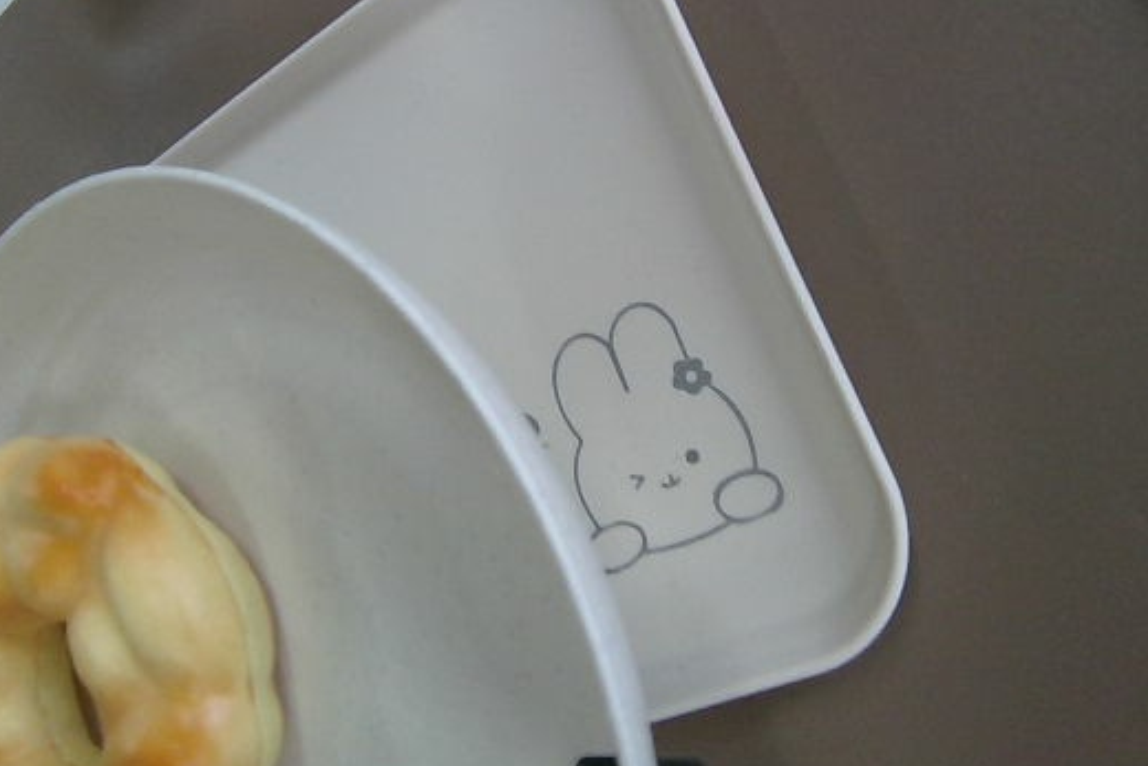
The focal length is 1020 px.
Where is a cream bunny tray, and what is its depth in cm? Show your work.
Pixel: (508, 124)
Opposite edges: (366, 1), (868, 640)
Size in pixels = sqrt((868 - 366)^2 + (640 - 1)^2) = 813 px
Actual size ≈ 23.2 cm
Distance from the camera = focal length * actual size / size in pixels = 1020 * 23.2 / 813 = 29.1 cm
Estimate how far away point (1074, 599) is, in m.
0.223
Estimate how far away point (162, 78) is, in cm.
38.3
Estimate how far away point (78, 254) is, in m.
0.198
